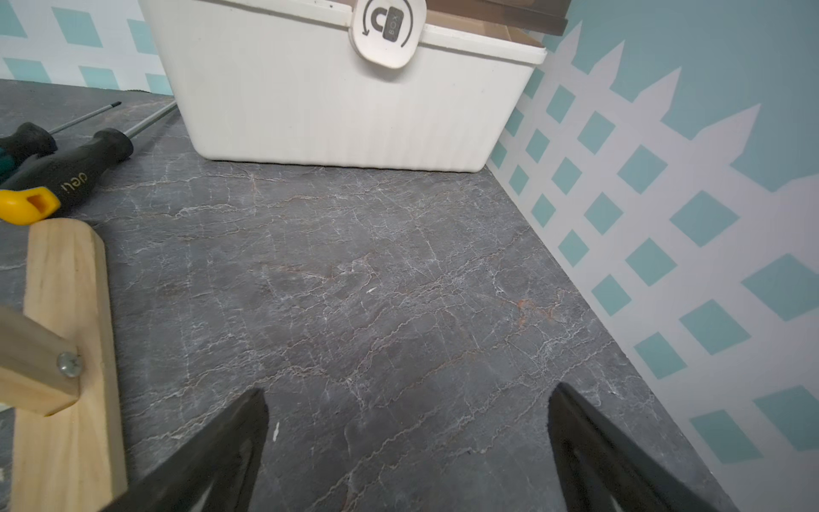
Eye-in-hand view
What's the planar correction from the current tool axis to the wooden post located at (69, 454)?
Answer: Left by 139 mm, down by 37 mm
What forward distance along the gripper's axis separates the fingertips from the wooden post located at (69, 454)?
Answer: 7 mm
